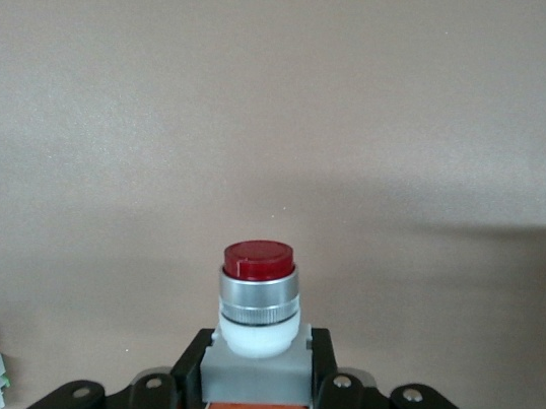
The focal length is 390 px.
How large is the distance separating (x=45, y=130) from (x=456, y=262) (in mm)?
296

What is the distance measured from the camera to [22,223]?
0.263m

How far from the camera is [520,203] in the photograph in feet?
0.921

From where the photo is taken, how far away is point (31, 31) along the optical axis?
25.2cm

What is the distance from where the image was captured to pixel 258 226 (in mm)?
272

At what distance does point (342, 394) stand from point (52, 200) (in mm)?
233

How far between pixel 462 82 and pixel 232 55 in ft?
0.521

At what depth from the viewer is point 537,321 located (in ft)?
0.952

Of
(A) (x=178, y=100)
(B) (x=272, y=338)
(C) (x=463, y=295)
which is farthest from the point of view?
(C) (x=463, y=295)

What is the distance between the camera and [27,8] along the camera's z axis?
25.1cm

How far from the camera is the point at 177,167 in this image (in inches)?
10.44

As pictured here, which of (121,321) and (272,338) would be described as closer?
(272,338)

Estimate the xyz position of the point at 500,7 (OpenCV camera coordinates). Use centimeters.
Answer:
(15.7, -13.6, 26.7)

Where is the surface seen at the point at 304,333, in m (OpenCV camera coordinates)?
(0.012, 0.049, 0.149)

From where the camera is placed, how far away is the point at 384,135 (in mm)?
271

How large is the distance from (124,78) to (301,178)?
13.2cm

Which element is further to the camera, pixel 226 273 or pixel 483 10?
pixel 483 10

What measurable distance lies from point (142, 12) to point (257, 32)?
0.241ft

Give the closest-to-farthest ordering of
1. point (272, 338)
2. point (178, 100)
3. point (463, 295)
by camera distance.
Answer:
point (272, 338), point (178, 100), point (463, 295)

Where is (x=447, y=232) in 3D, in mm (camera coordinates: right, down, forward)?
(126, 21, 280)

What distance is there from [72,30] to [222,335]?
0.221 meters

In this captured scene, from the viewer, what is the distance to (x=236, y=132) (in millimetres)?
265

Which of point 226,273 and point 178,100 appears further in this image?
point 178,100
